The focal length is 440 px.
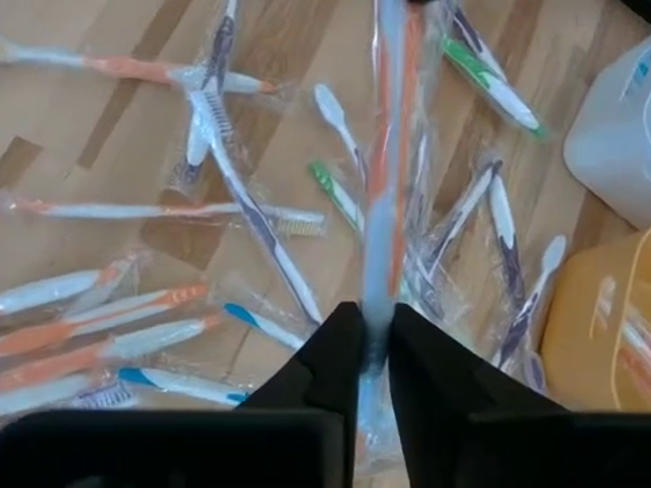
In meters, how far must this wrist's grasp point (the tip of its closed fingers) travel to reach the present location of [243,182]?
0.207

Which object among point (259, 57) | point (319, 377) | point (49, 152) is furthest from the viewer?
point (259, 57)

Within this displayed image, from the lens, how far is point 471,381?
0.217ft

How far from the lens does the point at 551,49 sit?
0.392 meters

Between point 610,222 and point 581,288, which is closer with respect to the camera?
point 581,288

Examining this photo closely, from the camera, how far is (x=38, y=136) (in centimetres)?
26.6

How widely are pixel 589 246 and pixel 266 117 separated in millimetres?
295

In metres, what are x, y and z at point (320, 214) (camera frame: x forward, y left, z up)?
(0.306, 0.003, 0.020)

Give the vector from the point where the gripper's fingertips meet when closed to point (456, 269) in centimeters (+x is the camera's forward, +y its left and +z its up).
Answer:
(22.9, -8.9, 0.0)

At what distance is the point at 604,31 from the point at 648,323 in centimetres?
27.6

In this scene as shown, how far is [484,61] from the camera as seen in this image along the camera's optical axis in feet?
1.185

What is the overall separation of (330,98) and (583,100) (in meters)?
0.247

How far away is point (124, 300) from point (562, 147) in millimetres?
369

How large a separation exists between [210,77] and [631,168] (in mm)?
322

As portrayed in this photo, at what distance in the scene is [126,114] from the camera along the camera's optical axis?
0.924ft

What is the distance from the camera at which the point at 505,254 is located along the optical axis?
1.148 ft

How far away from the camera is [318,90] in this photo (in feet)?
1.035

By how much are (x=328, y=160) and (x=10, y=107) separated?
0.199m

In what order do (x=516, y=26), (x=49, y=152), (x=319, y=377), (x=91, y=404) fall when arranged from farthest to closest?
1. (x=516, y=26)
2. (x=49, y=152)
3. (x=91, y=404)
4. (x=319, y=377)

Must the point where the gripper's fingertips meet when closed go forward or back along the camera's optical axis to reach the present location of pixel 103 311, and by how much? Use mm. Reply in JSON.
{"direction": "forward", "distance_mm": 147}

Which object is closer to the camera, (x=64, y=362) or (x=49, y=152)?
(x=64, y=362)

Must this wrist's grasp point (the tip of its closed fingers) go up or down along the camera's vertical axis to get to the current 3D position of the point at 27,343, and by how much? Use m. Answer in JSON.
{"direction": "down", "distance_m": 0.035}

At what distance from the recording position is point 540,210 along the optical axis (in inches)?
14.47

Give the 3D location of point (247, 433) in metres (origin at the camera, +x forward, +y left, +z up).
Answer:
(0.035, 0.006, -0.015)

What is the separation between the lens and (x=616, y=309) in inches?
11.31

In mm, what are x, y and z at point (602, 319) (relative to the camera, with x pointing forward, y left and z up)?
(295, -189, -51)

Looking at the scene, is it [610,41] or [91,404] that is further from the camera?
[610,41]
